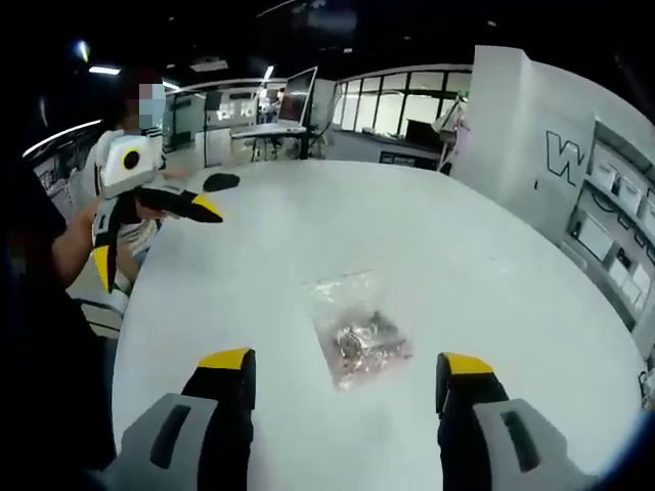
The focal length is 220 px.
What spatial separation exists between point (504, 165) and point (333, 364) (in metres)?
2.67

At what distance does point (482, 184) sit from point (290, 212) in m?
2.57

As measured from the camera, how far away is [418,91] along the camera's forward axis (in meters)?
3.05

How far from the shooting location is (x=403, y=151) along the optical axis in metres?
2.25

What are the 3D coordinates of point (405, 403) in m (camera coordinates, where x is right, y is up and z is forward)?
(0.054, -0.123, 0.142)

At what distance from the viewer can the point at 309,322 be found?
0.661 feet

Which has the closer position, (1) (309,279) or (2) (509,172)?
(1) (309,279)

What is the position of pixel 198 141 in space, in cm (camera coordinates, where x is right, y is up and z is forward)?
(-235.7, 187.4, 262.9)

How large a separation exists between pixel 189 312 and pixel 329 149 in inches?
129.53

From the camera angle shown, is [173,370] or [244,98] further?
[244,98]

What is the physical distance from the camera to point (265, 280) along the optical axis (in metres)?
0.24

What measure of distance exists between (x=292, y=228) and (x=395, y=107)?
4634 mm

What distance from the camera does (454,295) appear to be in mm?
261

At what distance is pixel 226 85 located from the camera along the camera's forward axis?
11.191ft

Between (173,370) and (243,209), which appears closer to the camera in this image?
(173,370)

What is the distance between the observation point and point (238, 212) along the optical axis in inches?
14.40

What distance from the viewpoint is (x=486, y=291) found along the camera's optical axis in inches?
10.92

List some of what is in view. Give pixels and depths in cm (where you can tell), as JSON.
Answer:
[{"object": "white table", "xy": [409, 246], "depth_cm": 34.9}, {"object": "clear resealable bag", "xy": [355, 335]}]
